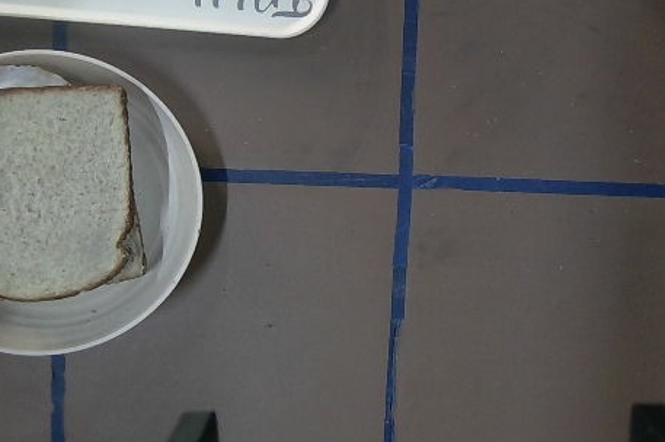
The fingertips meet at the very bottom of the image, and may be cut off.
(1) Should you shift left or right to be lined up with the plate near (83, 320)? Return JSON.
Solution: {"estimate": "left"}
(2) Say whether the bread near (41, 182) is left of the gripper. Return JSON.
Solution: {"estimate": true}
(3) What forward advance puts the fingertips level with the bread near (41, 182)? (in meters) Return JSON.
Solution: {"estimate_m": 0.291}
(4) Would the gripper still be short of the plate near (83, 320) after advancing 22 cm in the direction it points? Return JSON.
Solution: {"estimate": true}
